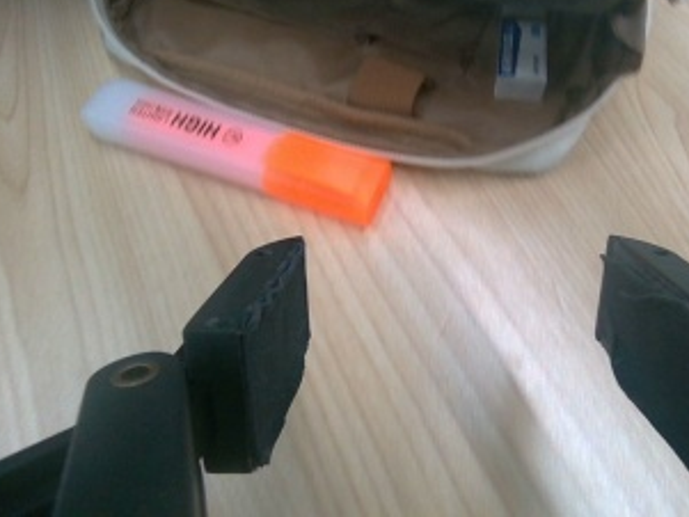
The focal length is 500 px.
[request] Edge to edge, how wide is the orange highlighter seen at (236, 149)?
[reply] Something like 22 mm.
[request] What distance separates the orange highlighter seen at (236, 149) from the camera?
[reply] 175 mm, roughly.
